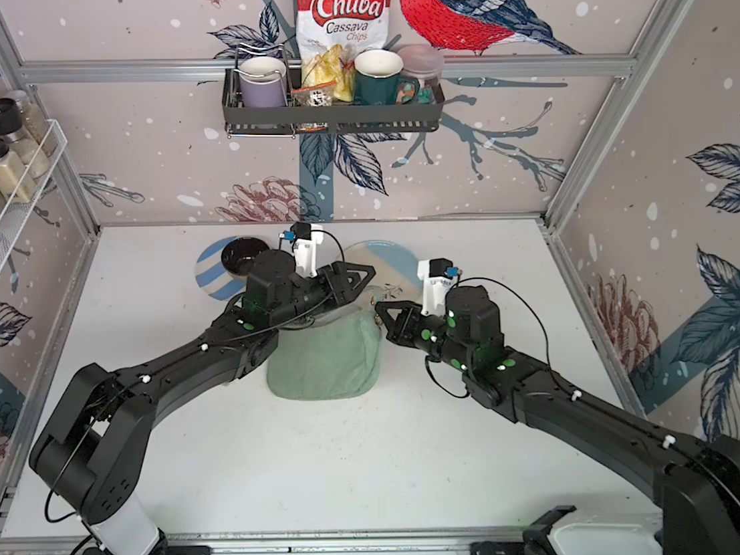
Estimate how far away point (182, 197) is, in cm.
122.9
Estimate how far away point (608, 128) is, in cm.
104.0
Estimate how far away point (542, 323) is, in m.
0.731
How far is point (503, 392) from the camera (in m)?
0.602
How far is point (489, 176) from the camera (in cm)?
122.3
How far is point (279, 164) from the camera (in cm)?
115.9
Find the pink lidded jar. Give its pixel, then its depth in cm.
(423, 63), 86.0 cm
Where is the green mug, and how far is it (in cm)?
(380, 76), 81.3 cm
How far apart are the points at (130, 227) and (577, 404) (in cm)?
107.0
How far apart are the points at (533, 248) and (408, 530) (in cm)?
73.7
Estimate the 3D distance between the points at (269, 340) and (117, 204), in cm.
75.8
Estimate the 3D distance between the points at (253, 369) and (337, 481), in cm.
31.5
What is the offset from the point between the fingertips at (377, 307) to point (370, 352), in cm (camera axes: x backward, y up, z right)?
4.2, -7.0, -1.9
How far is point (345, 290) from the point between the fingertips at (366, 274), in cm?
8.7
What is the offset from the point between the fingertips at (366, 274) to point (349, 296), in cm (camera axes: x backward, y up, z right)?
7.4, -3.1, -3.6
